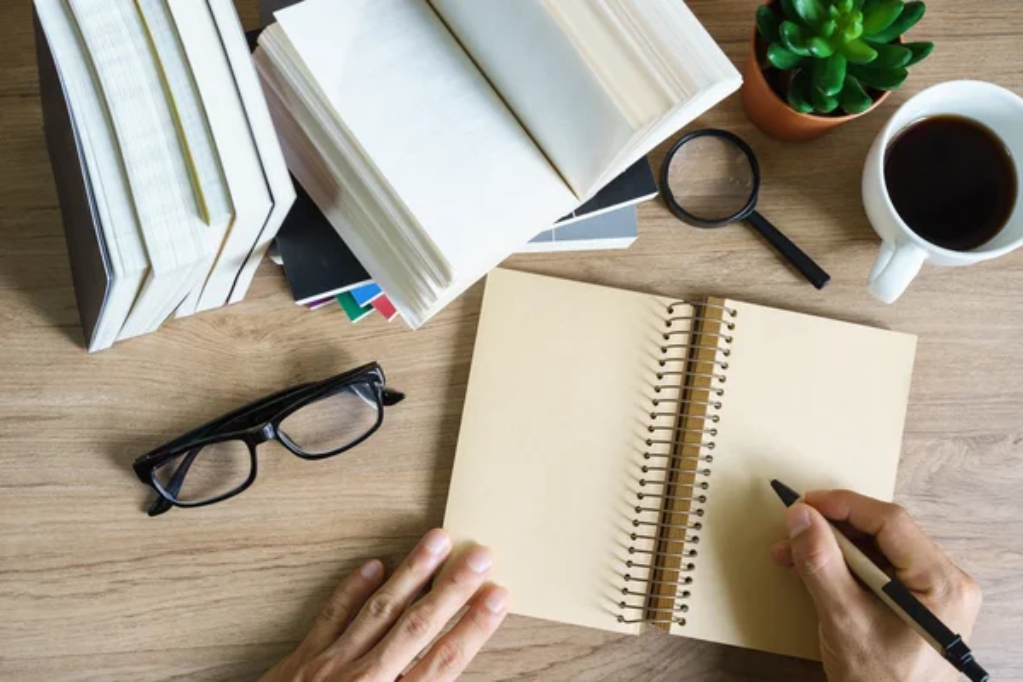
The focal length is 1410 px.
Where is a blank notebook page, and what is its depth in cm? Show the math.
Location: (558, 440)
Edge pixels: (551, 618), (561, 280)
Size in pixels = sqrt((561 - 551)**2 + (618 - 280)**2) = 338 px
Physical size ~ 18.1 cm
Depth = focal length * physical size / size in pixels = 1410 * 18.1 / 338 = 75.5 cm
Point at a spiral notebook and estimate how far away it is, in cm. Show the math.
Location: (664, 454)
Edge pixels: (456, 464), (899, 440)
Size in pixels = sqrt((899 - 456)**2 + (464 - 440)**2) = 444 px
Physical size ~ 23.9 cm
Depth = focal length * physical size / size in pixels = 1410 * 23.9 / 444 = 75.9 cm
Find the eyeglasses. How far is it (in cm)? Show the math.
Location: (263, 421)
Edge pixels: (147, 483), (396, 391)
Size in pixels = sqrt((396 - 147)**2 + (483 - 391)**2) = 265 px
Physical size ~ 14.1 cm
Depth = focal length * physical size / size in pixels = 1410 * 14.1 / 265 = 75.0 cm
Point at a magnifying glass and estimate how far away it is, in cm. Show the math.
Location: (725, 191)
Edge pixels: (674, 145), (826, 283)
Size in pixels = sqrt((826 - 674)**2 + (283 - 145)**2) = 205 px
Physical size ~ 11.2 cm
Depth = focal length * physical size / size in pixels = 1410 * 11.2 / 205 = 77.0 cm
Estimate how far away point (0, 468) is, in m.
0.736
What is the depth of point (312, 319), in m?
0.756
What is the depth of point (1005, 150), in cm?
74.0
